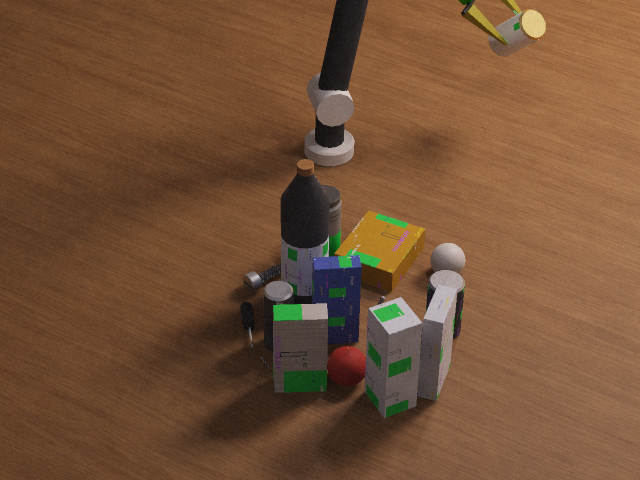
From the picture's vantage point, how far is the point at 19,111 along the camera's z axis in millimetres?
3312

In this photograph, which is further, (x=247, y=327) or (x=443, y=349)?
(x=247, y=327)

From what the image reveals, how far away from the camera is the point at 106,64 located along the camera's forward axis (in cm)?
345.8

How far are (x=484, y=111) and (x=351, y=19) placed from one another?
490 mm

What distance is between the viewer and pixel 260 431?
2597 mm

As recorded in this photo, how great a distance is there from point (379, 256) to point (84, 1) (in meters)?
1.21

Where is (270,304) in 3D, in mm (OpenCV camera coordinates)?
(-87, 113, 2669)

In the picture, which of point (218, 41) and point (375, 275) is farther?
point (218, 41)

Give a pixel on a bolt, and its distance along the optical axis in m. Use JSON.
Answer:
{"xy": [257, 280], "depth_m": 2.847}

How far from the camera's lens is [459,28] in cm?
359.5

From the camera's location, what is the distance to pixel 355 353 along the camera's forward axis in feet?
8.71

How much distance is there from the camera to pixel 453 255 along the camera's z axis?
286.6 cm

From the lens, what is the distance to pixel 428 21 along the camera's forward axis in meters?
3.62

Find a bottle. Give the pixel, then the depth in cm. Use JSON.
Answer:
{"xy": [303, 230], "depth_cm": 270.4}

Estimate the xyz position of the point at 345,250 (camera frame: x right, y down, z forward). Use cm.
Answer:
(4.9, 2.0, 289.1)

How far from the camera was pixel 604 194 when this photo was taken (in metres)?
3.11

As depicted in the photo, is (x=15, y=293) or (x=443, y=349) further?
(x=15, y=293)

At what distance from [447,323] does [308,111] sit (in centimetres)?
89.0

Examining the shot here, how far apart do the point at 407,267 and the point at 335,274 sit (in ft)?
0.97
